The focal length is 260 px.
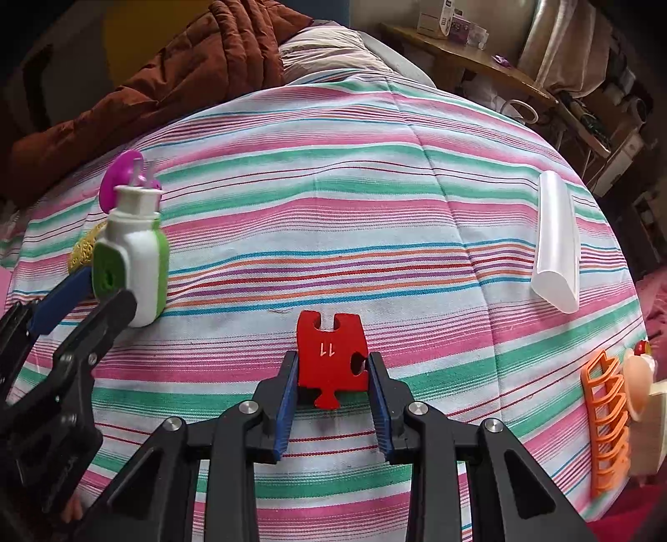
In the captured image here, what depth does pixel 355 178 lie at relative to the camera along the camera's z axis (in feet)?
0.573

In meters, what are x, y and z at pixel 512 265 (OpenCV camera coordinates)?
(0.132, -0.019, 0.153)

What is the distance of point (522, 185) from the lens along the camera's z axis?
191 mm

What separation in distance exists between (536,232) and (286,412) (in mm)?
232

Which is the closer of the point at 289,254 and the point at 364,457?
the point at 364,457

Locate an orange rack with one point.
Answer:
(609, 421)

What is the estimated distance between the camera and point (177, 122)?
199 mm

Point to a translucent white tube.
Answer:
[559,246]

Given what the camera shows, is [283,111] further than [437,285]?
Yes

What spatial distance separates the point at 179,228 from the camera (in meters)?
0.155

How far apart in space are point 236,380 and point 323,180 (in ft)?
0.467

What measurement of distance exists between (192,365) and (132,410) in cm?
5.4

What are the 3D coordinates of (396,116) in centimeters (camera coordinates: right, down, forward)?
(6.8, -18.3, 21.7)

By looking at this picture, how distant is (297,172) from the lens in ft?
0.577

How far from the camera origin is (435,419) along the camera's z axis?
72 millimetres

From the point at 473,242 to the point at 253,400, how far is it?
6.55 inches

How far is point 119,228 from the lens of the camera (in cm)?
9.1

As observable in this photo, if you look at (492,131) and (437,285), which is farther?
(492,131)

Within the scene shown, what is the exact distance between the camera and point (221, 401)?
115 millimetres
